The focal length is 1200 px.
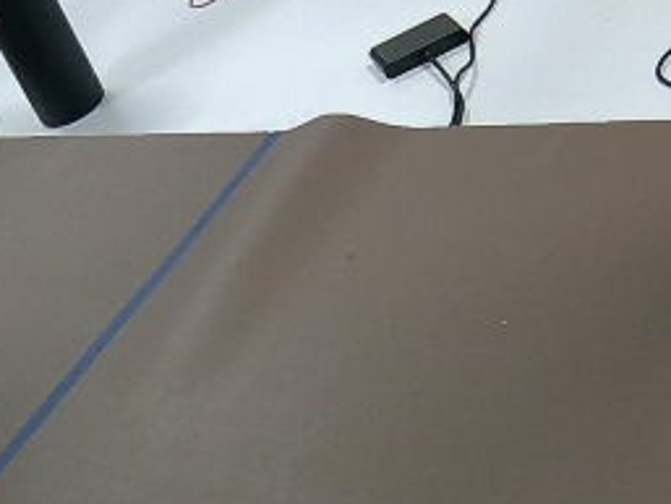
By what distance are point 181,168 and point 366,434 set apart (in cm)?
31.2

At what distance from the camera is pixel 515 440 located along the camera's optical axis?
0.491 metres

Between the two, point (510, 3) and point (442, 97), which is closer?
point (442, 97)

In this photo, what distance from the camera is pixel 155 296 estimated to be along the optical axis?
673 mm

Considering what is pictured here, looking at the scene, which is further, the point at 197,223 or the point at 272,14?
the point at 272,14

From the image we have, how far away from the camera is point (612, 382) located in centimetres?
50.0

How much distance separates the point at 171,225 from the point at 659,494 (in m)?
0.374

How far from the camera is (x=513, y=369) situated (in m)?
0.526

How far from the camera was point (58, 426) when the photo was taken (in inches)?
23.94

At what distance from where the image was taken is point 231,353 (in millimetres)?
606

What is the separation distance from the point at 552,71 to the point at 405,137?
25.6 cm

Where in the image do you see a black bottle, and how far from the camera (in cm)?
(27, 9), 111.8 cm

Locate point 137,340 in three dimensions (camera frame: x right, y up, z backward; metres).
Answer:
(-0.107, -0.048, -0.646)

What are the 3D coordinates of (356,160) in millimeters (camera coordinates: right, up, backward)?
(12, 53, -711)

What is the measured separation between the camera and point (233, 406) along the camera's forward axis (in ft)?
1.879

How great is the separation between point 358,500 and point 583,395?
10.2 centimetres

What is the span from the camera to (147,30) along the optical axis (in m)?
1.298
